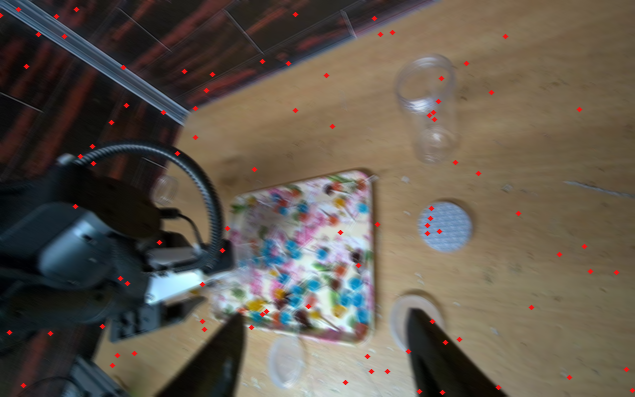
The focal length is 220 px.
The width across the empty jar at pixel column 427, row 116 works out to 2.2 in.
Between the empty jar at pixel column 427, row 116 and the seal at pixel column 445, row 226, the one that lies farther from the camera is the seal.
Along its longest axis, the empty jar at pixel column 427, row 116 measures 4.7 in.
